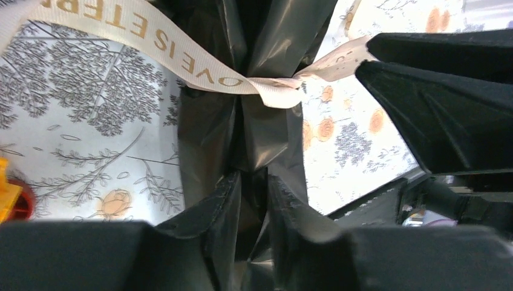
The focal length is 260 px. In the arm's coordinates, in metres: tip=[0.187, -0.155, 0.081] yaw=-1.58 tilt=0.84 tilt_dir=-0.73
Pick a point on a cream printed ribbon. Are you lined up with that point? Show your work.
Cream printed ribbon: pixel (172, 50)
Spot straight below the gripper: (200, 151)
Offset right in the image ≈ -0.038 m
Offset up in the image ≈ 0.070 m
Image right, in the arm's axes = (cos(yaw), sin(yaw)) = (cos(-1.58), sin(-1.58)) = (-0.009, -1.000)
Image up, in the arm's axes = (-sin(yaw), cos(yaw)) = (1.000, -0.009)
Move = offset right × image right + offset up × image up = -0.038 × (-0.009, -1.000) + 0.070 × (1.000, -0.009) = (0.070, 0.037) m
Goal = tip + move = (0.187, -0.155) + (0.070, 0.037) = (0.257, -0.118) m
Distance to move = √(0.070² + 0.037²) = 0.079 m
Lined up (within 0.02 m)? 0.079 ≥ 0.02, so no
